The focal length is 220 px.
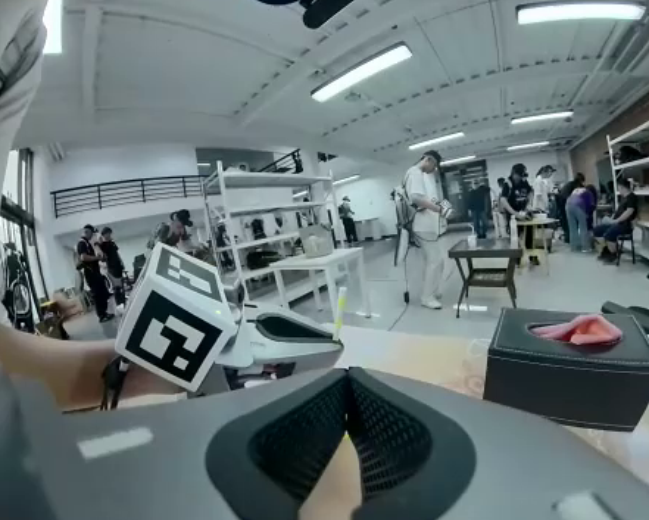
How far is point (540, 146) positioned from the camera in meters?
3.611

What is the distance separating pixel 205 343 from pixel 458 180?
6.140 metres

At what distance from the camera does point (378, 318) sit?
7.096 ft

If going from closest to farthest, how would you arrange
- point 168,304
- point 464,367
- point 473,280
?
point 168,304 → point 464,367 → point 473,280

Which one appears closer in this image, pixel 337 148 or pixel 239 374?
pixel 239 374

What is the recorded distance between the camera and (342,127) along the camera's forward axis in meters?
3.963

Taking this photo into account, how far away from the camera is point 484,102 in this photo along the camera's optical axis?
291.8cm

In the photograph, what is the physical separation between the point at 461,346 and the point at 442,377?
0.091 metres

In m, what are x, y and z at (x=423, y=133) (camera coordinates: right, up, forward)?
(2.196, 2.934, 4.431)

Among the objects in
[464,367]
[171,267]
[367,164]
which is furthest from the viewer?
[367,164]

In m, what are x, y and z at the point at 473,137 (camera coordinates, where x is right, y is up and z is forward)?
(3.512, 3.003, 4.315)

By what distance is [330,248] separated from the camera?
2237 mm

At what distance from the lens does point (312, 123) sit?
3.662 metres

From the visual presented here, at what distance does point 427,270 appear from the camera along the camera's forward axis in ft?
6.969

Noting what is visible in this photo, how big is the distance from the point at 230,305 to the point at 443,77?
3.785 metres

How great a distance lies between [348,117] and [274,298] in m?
3.275

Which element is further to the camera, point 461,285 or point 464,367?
point 461,285

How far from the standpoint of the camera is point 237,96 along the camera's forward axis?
248.2 centimetres

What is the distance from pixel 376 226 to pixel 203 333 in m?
5.293

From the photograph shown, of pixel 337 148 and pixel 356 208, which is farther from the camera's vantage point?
pixel 356 208

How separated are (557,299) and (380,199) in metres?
4.172

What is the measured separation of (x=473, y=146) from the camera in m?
4.477

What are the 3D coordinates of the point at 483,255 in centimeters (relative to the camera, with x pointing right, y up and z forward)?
(129.0, 4.0, 155.8)
